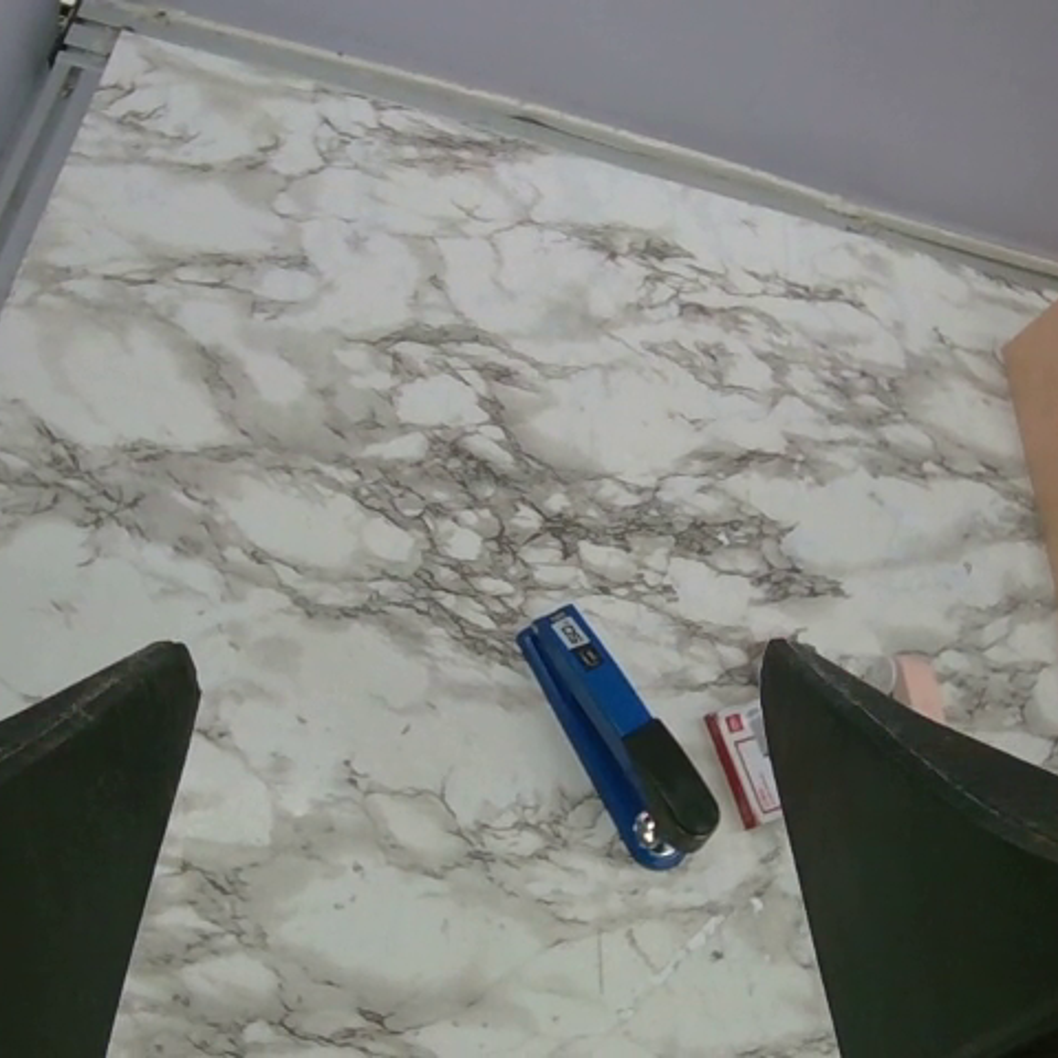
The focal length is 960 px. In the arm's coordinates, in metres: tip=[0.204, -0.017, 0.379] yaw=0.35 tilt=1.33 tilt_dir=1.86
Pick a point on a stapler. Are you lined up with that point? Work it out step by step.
Stapler: at (653, 792)
Going straight down, the gripper lands at: (322, 897)
Offset right in the picture: about 0.157 m
Offset up in the picture: about 0.049 m
Picture right, in the arm's axes = (cos(yaw), sin(yaw)) = (cos(0.35), sin(0.35)) = (0.939, 0.343)
Picture up, in the arm's axes = (-sin(yaw), cos(yaw)) = (-0.343, 0.939)
Move = offset right * picture right + offset up * picture up = 0.157 * (0.939, 0.343) + 0.049 * (-0.343, 0.939) = (0.131, 0.100) m
New position = tip + move = (0.204, -0.017) + (0.131, 0.100) = (0.335, 0.083) m
Length of the move = sqrt(0.131^2 + 0.100^2) = 0.165 m
Lined up (within 0.02 m)? 0.165 >= 0.02, so no
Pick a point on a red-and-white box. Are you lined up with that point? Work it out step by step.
Red-and-white box: at (737, 728)
Going straight down, the gripper lands at: (322, 897)
Offset right in the picture: about 0.226 m
Offset up in the picture: about 0.095 m
Picture right, in the arm's axes = (cos(yaw), sin(yaw)) = (cos(0.35), sin(0.35)) = (0.939, 0.343)
Picture up, in the arm's axes = (-sin(yaw), cos(yaw)) = (-0.343, 0.939)
Move = offset right * picture right + offset up * picture up = 0.226 * (0.939, 0.343) + 0.095 * (-0.343, 0.939) = (0.180, 0.167) m
New position = tip + move = (0.204, -0.017) + (0.180, 0.167) = (0.384, 0.150) m
Length of the move = sqrt(0.180^2 + 0.167^2) = 0.246 m
Lined up (within 0.02 m)? 0.246 >= 0.02, so no
